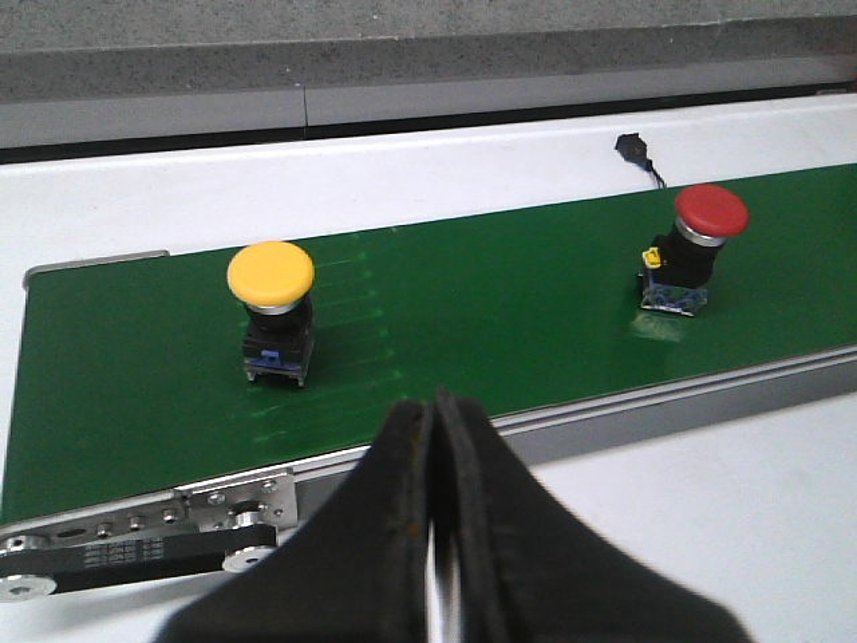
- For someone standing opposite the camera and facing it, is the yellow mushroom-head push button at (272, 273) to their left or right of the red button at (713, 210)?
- Right.
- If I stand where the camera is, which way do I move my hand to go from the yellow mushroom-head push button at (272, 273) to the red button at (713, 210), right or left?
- Right.
